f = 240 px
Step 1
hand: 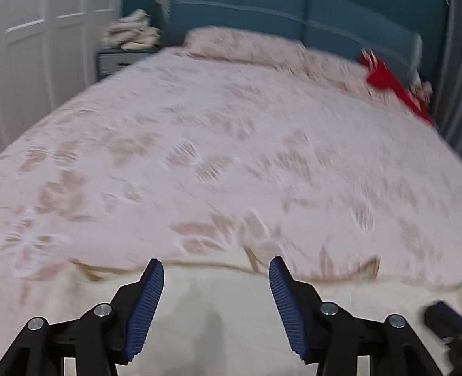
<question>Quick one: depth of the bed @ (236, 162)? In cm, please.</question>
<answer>43.7 cm</answer>
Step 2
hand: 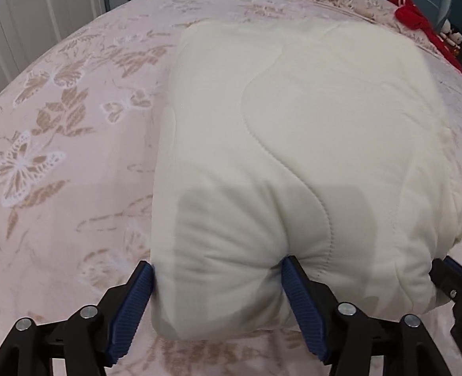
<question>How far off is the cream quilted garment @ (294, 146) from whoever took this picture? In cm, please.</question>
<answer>10.8 cm</answer>
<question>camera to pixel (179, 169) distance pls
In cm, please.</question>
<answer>11.1 cm</answer>
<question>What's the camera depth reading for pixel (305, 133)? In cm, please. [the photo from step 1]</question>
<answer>58.4 cm</answer>
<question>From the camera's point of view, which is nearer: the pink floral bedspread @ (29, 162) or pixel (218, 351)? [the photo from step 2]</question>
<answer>Pixel (218, 351)</answer>
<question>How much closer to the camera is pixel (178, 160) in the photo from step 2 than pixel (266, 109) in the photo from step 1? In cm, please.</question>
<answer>55.3 cm</answer>
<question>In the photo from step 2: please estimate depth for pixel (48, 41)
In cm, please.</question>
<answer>82.9 cm</answer>
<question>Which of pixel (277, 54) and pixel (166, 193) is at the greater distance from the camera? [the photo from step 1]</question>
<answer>Pixel (277, 54)</answer>
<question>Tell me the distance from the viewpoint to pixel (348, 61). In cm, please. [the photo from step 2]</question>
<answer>14.2 cm</answer>
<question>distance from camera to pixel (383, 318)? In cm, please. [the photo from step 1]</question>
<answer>20.8 cm</answer>
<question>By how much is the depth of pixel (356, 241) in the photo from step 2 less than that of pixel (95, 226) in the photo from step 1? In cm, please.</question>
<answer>17.4 cm</answer>
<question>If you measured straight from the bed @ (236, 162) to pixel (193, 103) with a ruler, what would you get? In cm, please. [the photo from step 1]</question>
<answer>28.3 cm</answer>
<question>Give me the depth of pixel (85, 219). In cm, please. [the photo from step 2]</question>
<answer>17.9 cm</answer>
